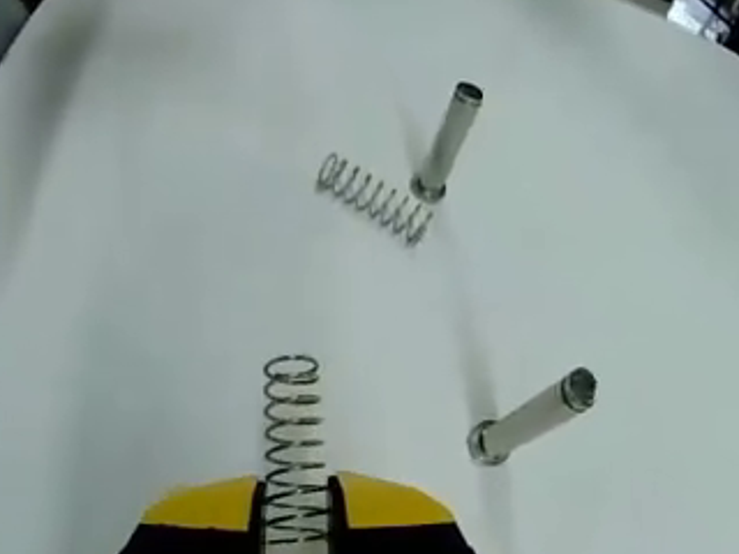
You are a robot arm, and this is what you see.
depth of the loose spring located at x=370, y=201
=> 21.3 cm
depth of pixel x=271, y=49
=> 26.6 cm
depth of pixel x=647, y=84
=> 39.2 cm
depth of pixel x=601, y=26
=> 44.7 cm
depth of pixel x=282, y=54
=> 26.6 cm
depth of pixel x=370, y=497
=> 9.9 cm
How far is pixel x=682, y=308 from me, looking through this camera?
=> 23.4 cm
If you stretched a string from the loose spring located at x=370, y=201 straight to pixel x=370, y=497, how long would it be?
=> 13.9 cm
